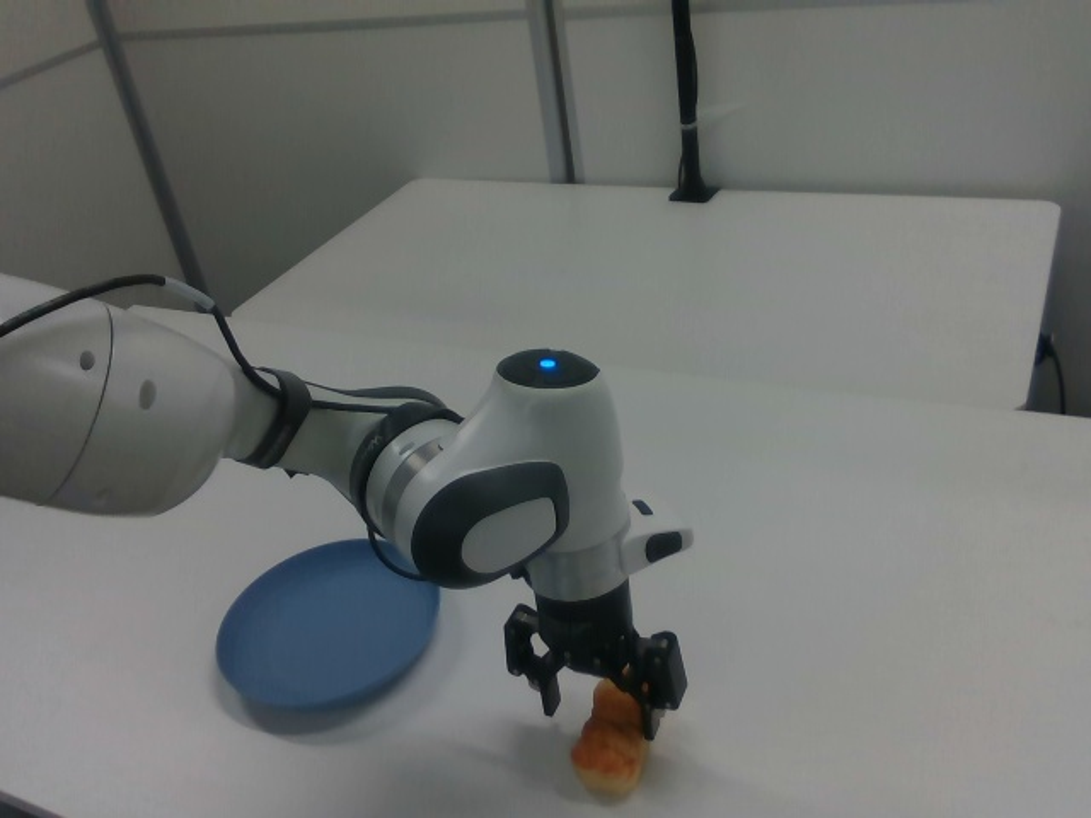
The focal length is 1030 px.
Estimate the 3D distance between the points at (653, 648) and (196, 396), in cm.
42.1
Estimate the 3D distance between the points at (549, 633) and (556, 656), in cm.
4.3
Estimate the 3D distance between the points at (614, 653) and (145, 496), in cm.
40.9
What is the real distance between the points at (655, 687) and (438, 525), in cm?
28.4
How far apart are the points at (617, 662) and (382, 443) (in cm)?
26.6
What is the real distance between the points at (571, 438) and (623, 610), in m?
0.17
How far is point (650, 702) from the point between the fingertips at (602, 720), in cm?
7.1
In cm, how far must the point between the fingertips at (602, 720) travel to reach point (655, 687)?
7.1
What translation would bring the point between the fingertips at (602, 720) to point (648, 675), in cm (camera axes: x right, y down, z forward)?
3.5, -4.8, -4.1
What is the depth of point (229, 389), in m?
0.56
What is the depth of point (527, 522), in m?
0.67
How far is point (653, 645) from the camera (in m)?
0.80
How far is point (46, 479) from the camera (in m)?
0.50
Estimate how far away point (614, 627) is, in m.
0.78
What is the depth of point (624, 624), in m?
0.79
